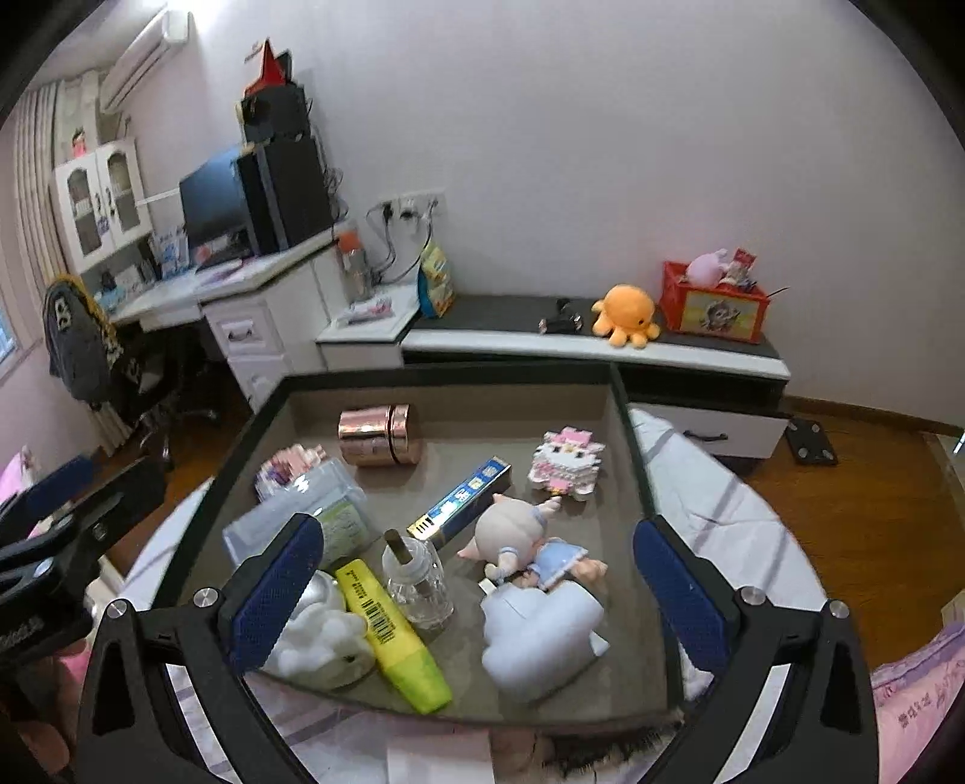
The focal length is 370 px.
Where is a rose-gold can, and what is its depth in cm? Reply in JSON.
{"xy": [383, 433], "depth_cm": 25.4}
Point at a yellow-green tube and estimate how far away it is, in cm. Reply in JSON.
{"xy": [407, 663], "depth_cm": 15.2}
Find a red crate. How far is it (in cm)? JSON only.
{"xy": [725, 311], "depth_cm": 89.1}
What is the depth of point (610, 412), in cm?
26.7
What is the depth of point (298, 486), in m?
0.19
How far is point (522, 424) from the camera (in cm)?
29.7
